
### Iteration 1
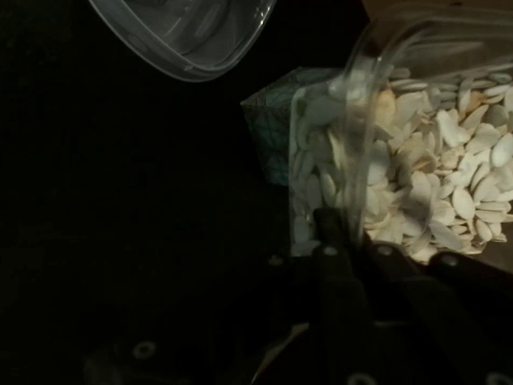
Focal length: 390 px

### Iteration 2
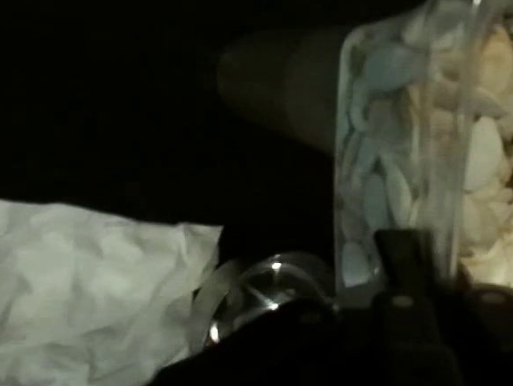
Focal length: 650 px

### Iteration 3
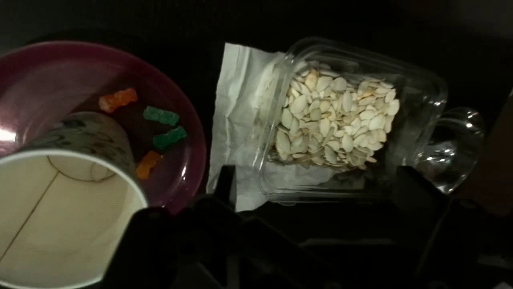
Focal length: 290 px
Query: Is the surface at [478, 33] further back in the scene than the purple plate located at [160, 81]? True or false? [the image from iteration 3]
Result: true
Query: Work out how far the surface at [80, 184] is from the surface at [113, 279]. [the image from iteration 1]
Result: roughly 101 mm
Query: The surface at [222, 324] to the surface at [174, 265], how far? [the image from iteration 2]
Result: roughly 50 mm
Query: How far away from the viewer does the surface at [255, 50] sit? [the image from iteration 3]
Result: roughly 256 mm
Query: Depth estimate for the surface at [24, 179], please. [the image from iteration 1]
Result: roughly 312 mm
